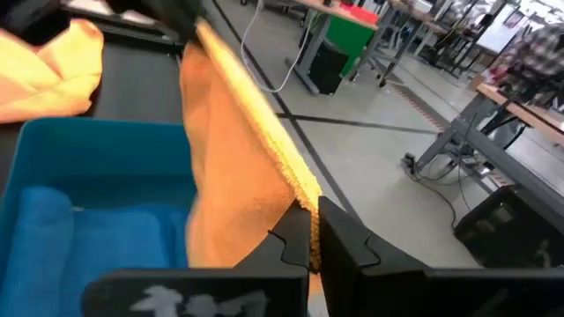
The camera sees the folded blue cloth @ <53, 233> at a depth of 23.4 cm.
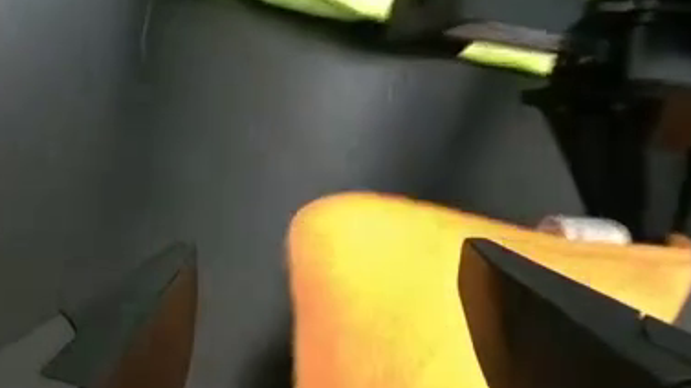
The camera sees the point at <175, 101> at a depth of 23.2 cm.
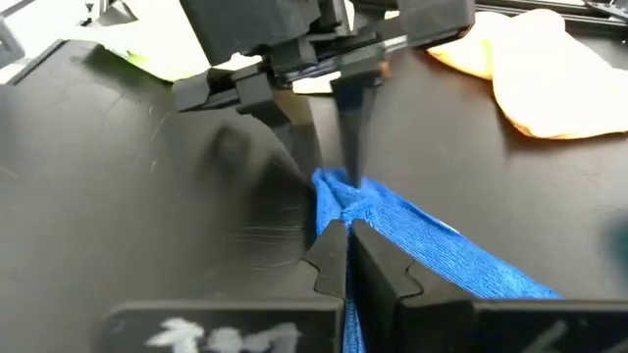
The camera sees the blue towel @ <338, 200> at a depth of 20.3 cm.
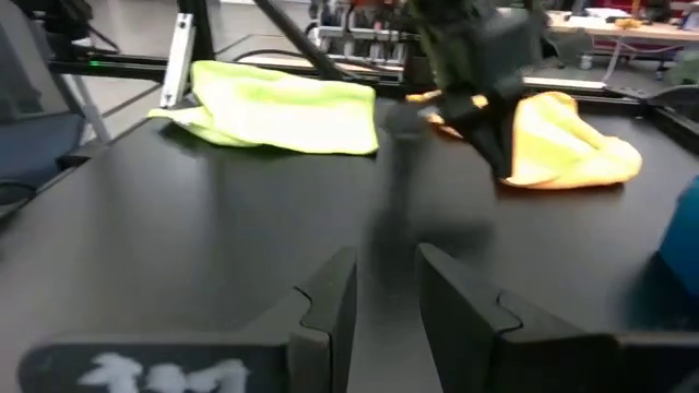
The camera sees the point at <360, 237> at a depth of 29.2 cm.
